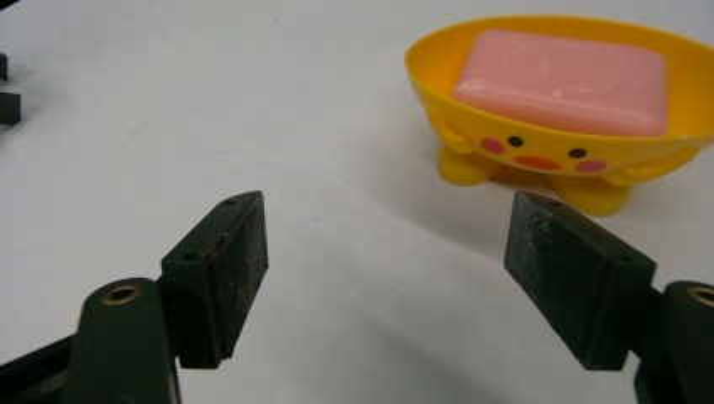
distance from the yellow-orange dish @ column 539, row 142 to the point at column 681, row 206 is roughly 9.3 cm
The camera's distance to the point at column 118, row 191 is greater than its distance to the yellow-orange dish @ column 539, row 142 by 8.8 cm.
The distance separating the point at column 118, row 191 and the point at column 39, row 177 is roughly 6.5 cm.
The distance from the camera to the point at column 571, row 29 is 16.3 cm.
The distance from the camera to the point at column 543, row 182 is 18.3 cm.
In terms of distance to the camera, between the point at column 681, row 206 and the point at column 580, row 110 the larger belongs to the point at column 681, row 206.
